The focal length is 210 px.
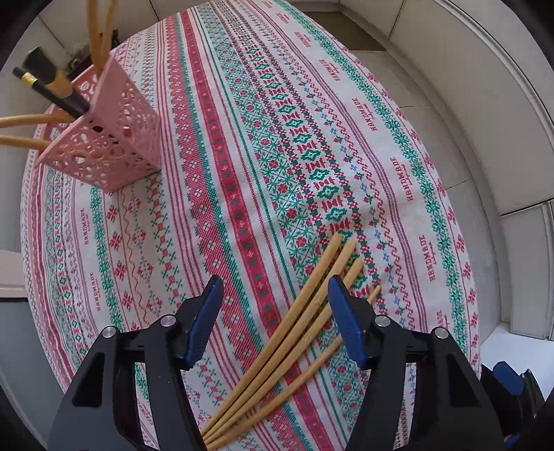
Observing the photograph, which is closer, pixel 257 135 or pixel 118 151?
pixel 118 151

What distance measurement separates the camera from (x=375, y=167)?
0.159 m

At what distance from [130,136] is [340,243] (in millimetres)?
176

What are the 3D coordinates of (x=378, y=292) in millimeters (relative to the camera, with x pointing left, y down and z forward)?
(-78, 50, 145)

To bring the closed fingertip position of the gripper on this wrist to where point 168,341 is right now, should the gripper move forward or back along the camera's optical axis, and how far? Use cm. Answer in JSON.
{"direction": "back", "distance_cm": 6.7}

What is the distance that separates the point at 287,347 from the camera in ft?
0.449

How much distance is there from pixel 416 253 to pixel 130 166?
248mm

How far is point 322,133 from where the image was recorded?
167mm

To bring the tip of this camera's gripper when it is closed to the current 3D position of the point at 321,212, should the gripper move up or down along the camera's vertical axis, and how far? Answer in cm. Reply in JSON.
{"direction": "up", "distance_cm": 4.6}

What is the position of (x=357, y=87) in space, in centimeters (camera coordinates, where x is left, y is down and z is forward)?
(-8.3, -14.5, 17.7)

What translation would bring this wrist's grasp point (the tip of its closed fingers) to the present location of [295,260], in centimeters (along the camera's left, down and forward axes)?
(-1.3, -1.1, 2.0)

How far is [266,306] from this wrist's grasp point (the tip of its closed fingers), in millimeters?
28

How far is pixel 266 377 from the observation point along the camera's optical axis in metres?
0.134

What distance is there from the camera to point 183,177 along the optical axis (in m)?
0.166

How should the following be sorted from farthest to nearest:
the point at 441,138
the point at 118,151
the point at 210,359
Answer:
the point at 441,138 → the point at 210,359 → the point at 118,151

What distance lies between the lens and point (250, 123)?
172 millimetres

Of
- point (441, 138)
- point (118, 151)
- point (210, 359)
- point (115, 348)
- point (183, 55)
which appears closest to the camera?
point (115, 348)

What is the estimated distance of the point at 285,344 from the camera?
0.137 metres

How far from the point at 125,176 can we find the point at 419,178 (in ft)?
0.865

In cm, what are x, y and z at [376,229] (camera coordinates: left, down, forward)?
(-7.6, 0.2, 15.2)

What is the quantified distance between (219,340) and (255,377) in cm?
4.2

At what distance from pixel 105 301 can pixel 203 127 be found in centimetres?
19.5

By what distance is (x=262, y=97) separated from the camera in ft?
0.581

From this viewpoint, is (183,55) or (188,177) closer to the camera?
(188,177)

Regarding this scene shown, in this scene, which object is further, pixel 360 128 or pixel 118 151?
pixel 360 128

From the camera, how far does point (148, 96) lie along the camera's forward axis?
0.183 meters

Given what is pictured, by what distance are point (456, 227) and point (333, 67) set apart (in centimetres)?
21.1
